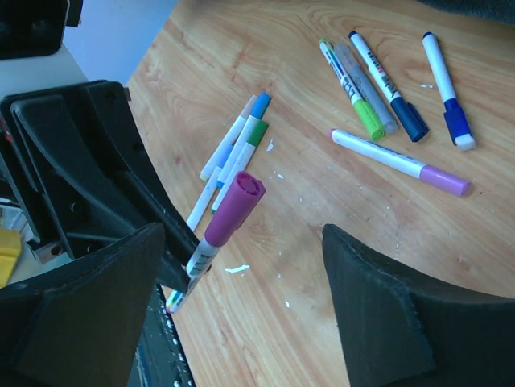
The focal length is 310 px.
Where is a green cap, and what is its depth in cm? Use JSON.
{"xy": [256, 135], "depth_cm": 35.8}
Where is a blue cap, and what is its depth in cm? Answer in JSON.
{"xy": [261, 104], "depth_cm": 36.7}
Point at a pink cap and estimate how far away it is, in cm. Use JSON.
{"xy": [245, 191], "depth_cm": 11.2}
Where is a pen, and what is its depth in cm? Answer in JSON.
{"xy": [410, 118], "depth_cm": 24.4}
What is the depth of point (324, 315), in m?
0.253
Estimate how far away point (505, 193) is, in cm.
20.0
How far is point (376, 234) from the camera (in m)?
0.246
